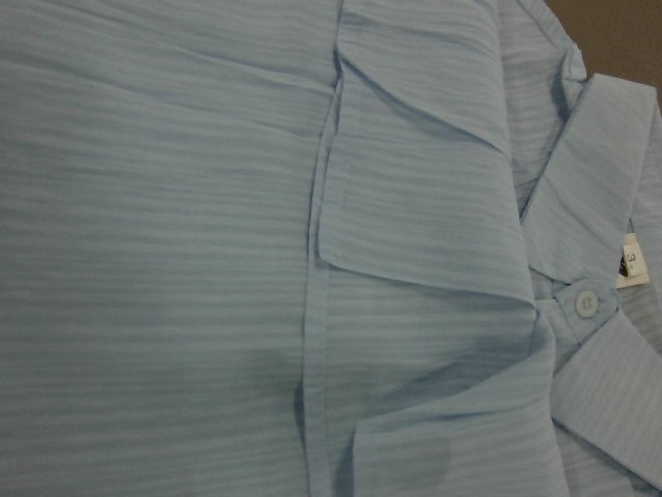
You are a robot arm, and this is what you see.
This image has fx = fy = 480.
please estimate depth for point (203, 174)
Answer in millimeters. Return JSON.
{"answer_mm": 185}

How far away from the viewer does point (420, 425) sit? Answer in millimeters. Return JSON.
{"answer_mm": 187}

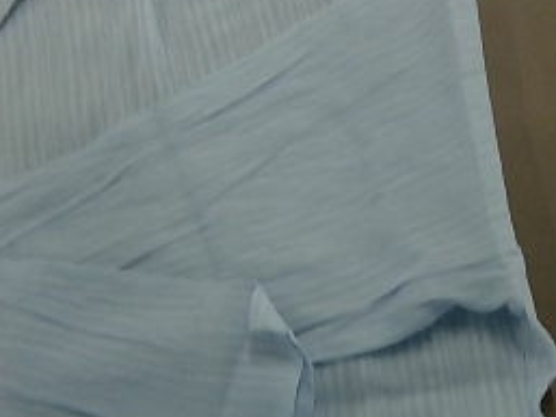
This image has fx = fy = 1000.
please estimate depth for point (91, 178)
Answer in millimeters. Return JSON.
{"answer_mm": 494}

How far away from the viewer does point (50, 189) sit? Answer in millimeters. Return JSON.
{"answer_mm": 496}

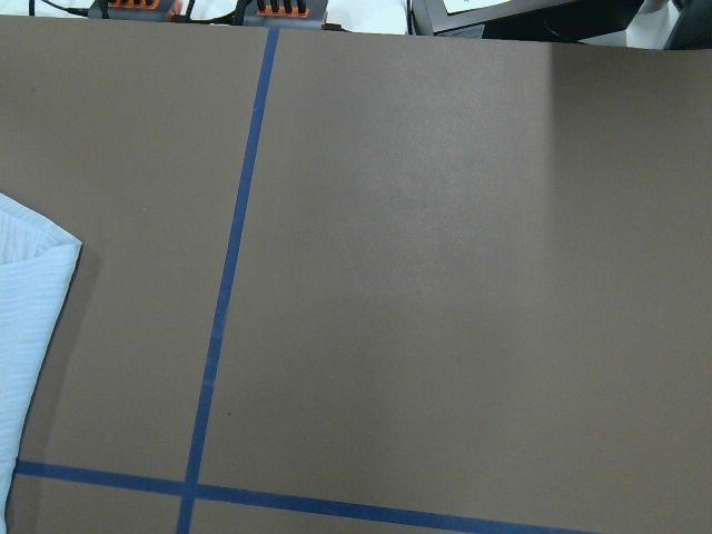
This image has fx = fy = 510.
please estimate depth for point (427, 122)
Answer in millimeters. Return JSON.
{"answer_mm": 446}

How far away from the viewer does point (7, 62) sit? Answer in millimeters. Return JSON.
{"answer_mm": 486}

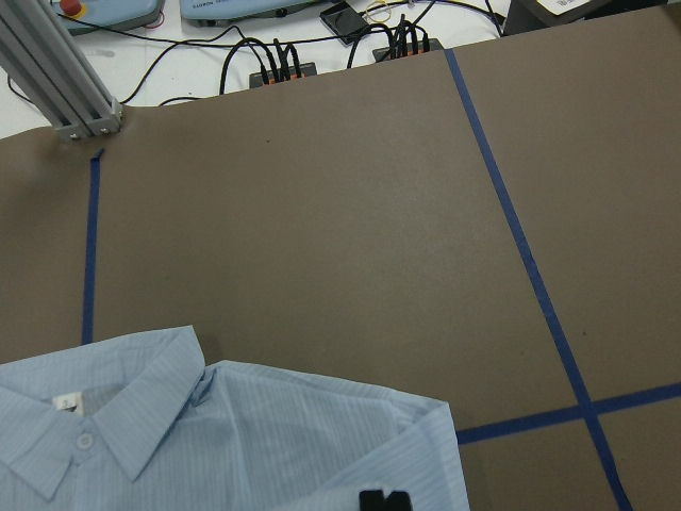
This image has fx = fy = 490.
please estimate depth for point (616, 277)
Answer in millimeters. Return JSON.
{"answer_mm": 423}

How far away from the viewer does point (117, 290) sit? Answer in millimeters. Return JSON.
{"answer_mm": 458}

